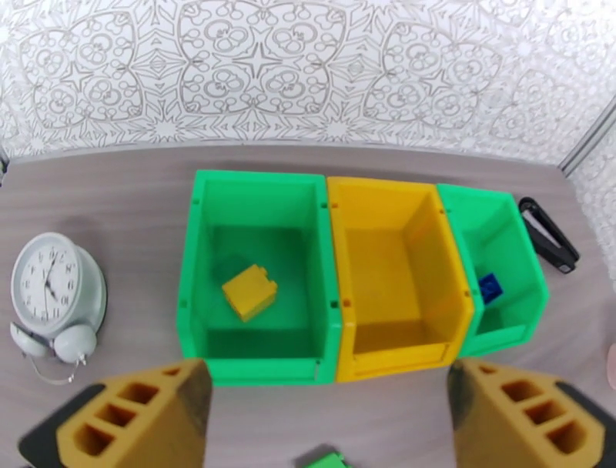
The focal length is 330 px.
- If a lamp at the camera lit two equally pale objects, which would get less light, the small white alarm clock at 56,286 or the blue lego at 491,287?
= the blue lego
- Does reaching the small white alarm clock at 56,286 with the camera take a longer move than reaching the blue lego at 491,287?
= no
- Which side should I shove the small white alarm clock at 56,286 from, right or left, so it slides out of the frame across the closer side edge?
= right
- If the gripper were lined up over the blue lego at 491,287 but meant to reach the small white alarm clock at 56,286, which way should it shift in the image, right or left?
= left
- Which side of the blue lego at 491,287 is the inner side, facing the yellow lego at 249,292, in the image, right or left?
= left
